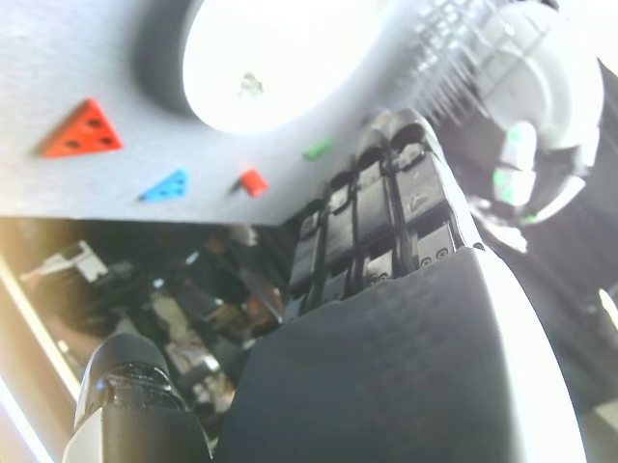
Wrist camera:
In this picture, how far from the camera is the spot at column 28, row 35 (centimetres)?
14.9 cm
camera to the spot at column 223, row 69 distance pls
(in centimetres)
25.8 cm
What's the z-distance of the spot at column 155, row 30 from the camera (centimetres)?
19.3 cm
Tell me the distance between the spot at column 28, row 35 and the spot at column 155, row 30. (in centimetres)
6.6 cm
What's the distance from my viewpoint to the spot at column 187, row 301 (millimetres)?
2306 mm
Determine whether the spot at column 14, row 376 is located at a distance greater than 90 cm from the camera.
no
